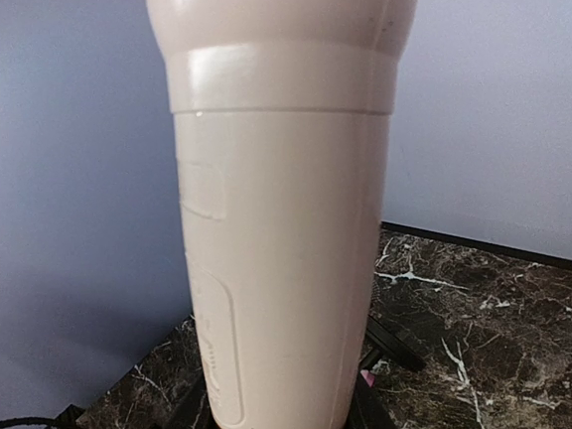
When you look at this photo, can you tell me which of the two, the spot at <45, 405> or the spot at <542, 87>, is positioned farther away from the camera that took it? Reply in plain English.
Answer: The spot at <45, 405> is deeper.
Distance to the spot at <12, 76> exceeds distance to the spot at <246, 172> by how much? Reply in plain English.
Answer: 37.8 cm, approximately.
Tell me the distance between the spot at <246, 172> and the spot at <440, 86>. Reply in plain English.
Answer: Approximately 44.0 cm.
